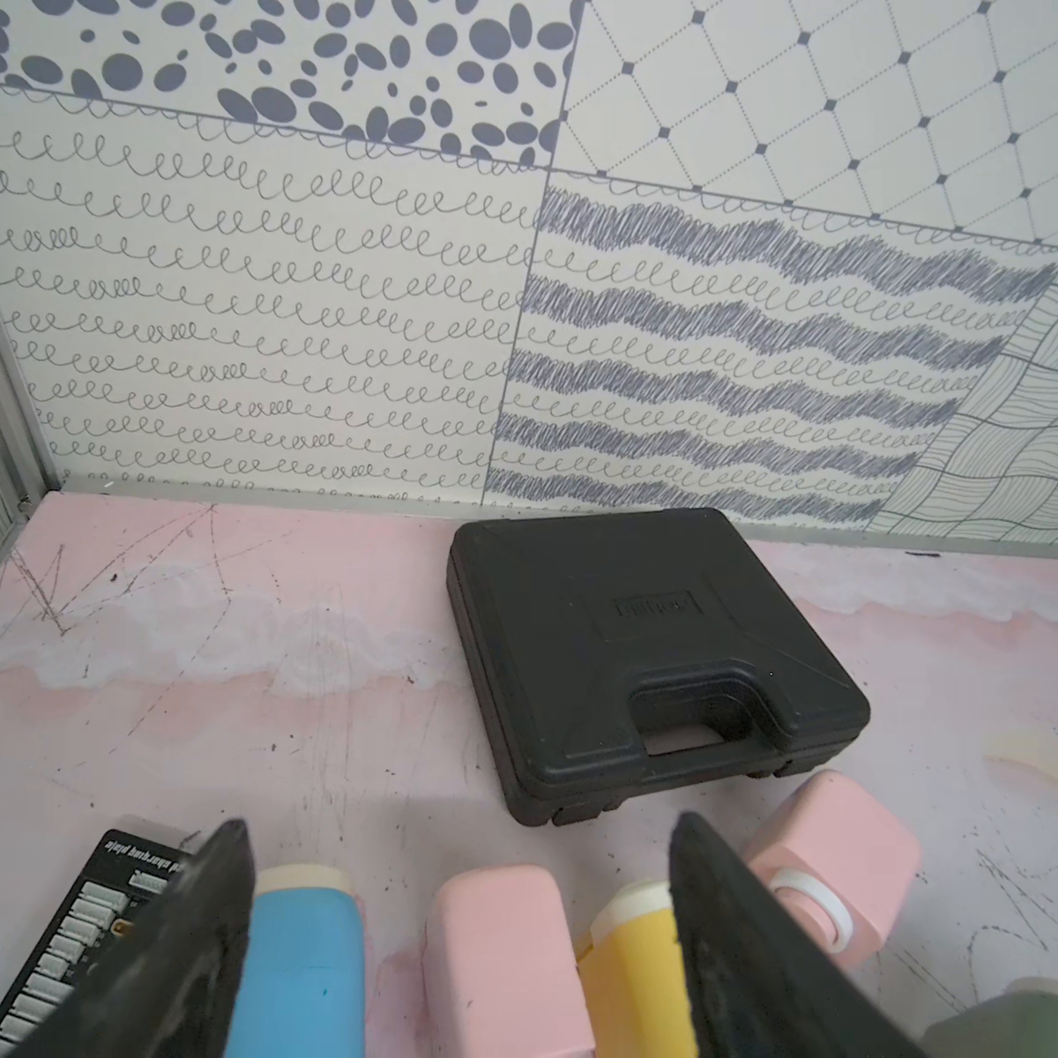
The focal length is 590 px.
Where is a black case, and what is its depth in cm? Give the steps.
Pixel: (629, 626)
Edges: (628, 513), (688, 784)
Size in pixels = √((688 - 628)² + (784 - 513)²) = 278 px
True size ≈ 18.6 cm
Depth = focal length × true size / size in pixels = 590 × 18.6 / 278 = 39.5 cm
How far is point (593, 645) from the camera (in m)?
0.37
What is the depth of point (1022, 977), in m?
0.33
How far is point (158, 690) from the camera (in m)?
0.38
